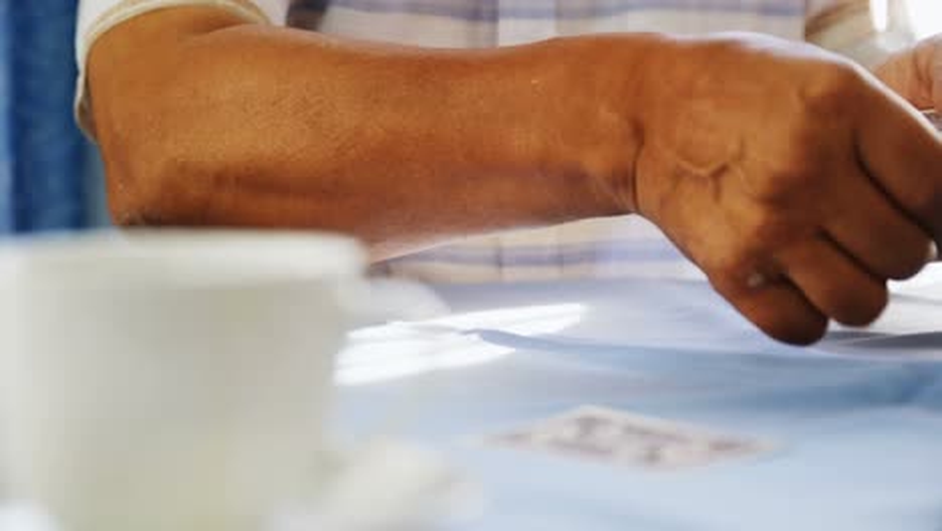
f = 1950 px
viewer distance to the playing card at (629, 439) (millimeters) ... 668
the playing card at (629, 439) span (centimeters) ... 10
